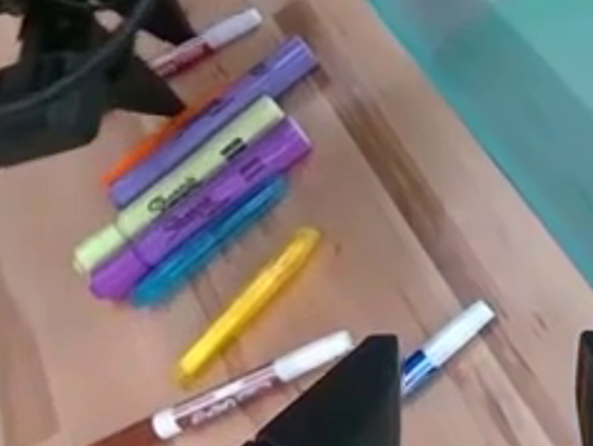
**Which is further into the scene, pixel (511,311) or pixel (414,38)?**
Pixel (414,38).

**Which is further into the scene, pixel (153,369) or pixel (96,216)?**
Pixel (96,216).

**Which is further into the scene, pixel (178,206) or pixel (536,211)?**
Pixel (178,206).

**What depth would a depth sensor at the camera report for pixel (38,3)? A rough figure will do.**
35 cm.

**how far between pixel (414,38) and pixel (96,216)
A rough figure will do.**
18 cm.

**What is the direct line distance between pixel (178,206) and pixel (38,3)? A rough figure will do.**
10 cm.

**Give me the direct distance from pixel (153,369) to pixel (536,211). A rough figure will do.**
18 cm.

